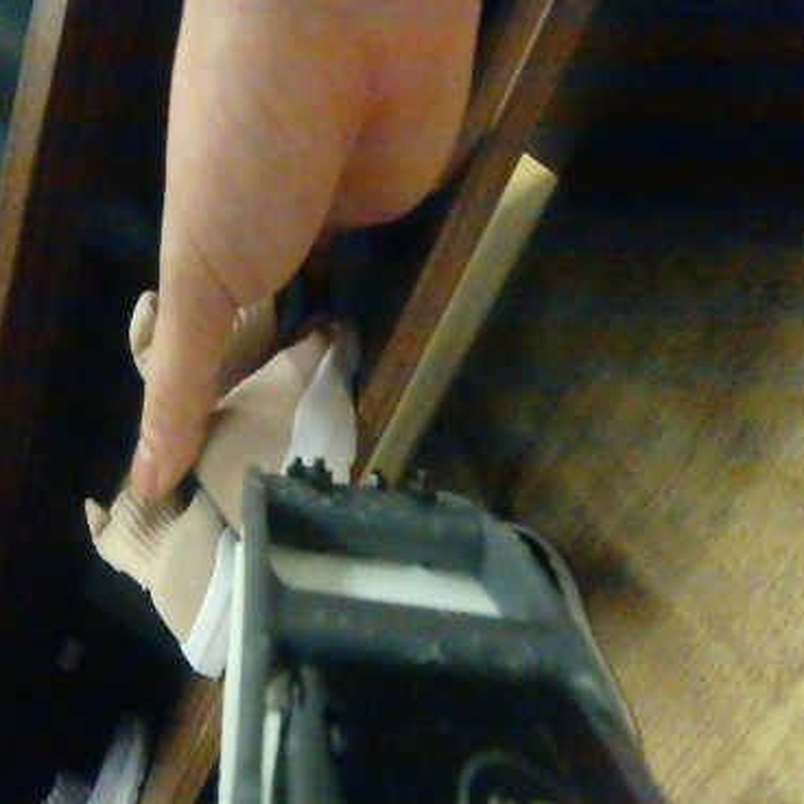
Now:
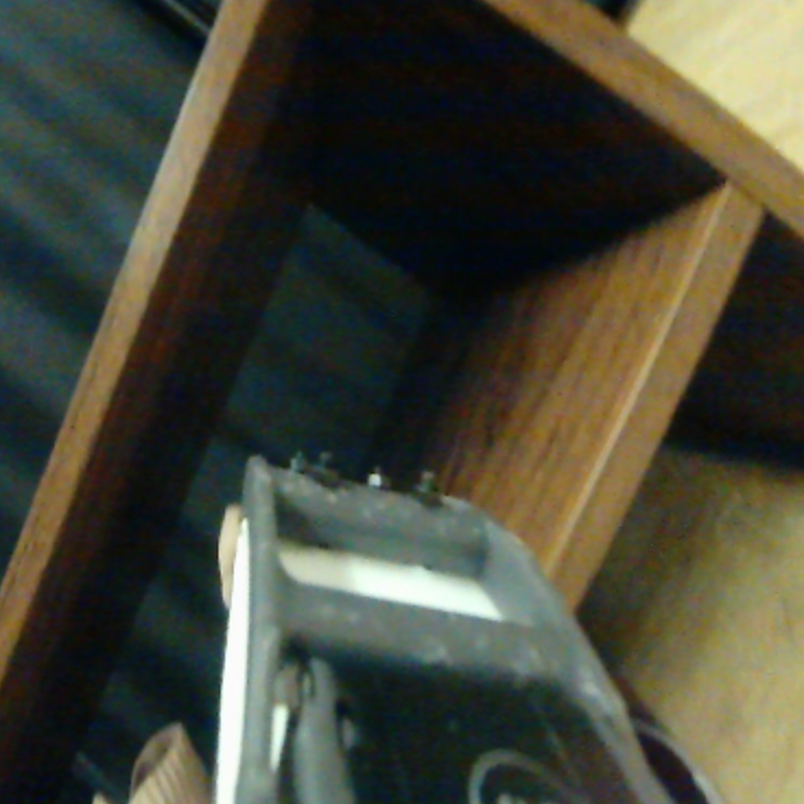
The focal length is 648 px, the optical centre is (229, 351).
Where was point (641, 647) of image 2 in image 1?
[583, 386]
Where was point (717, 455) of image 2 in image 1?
[672, 199]
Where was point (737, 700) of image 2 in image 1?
[656, 411]
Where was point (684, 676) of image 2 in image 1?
[616, 401]
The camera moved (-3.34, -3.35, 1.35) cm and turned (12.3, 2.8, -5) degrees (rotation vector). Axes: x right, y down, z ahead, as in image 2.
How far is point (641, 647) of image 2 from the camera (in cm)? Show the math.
In image 1: (583, 386)
Lens distortion: small
With the camera's turn undone = (583, 386) rotated by (-12.3, -2.8, 5) degrees = (546, 557)
Shift in x = 546 − 641 = -95 px
Pixels from centre = 546 − 229 = 317 px
Depth = (focal length × move right − pixels from centre × move ahead) / shift = (648 × (-3.34) − 317 × 1.35) / (-95) = (-2164.32 − 427.95) / (-95) = -2592.27 / (-95) = 27.3 cm
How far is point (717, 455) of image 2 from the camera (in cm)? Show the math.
In image 1: (672, 199)
Lens distortion: small
With the camera's turn undone = (672, 199) rotated by (-12.3, -2.8, 5) degrees = (624, 379)
Shift in x = 624 − 717 = -93 px
Pixels from centre = 624 − 229 = 395 px
Depth = (focal length × move right − pixels from centre × move ahead) / shift = (648 × (-3.34) − 395 × 1.35) / (-93) = (-2164.32 − 533.25) / (-93) = -2697.57 / (-93) = 29.0 cm
